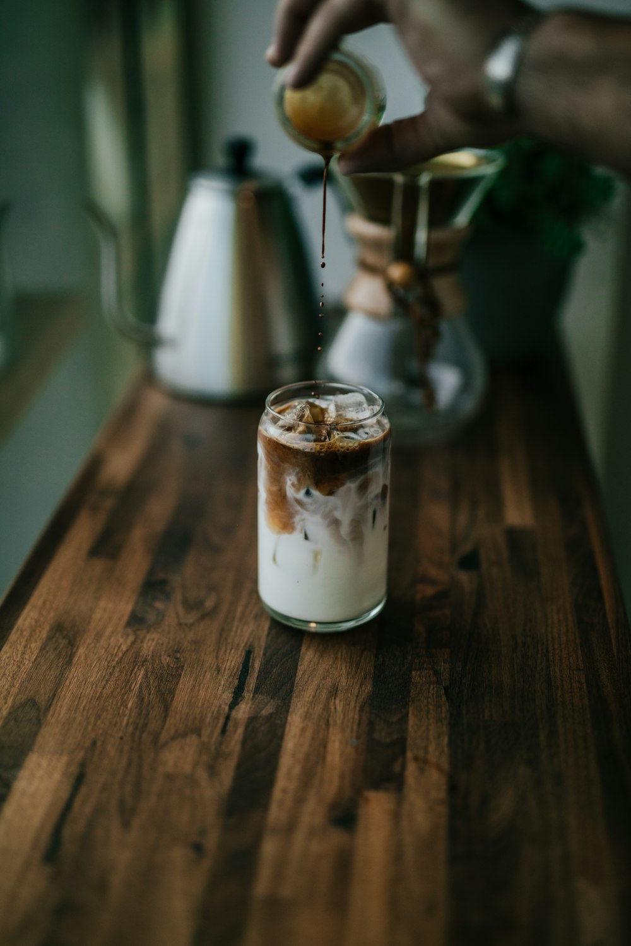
- estimated width of the small glass jar located at (322, 504): 7.7 centimeters
- length (the small glass jar located at (322, 504)): 15.0 centimeters
- farther one between the chemex coffee maker and the wristwatch: the chemex coffee maker
